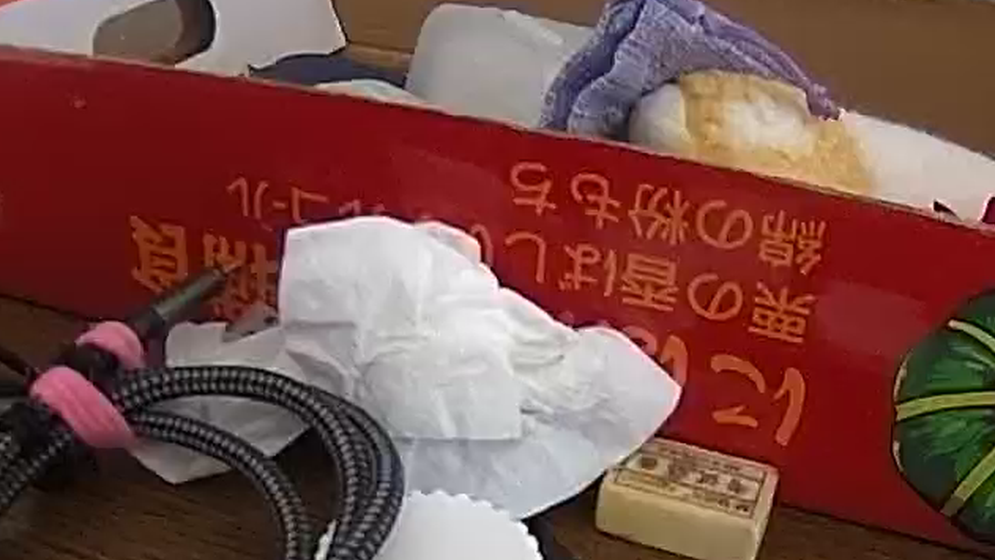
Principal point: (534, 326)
Query: Suppose the camera sits at the origin with axes x right, y down, z forward. Where, in meters, is the large crumpled tissue?
Result: [-0.017, -0.006, 0.209]
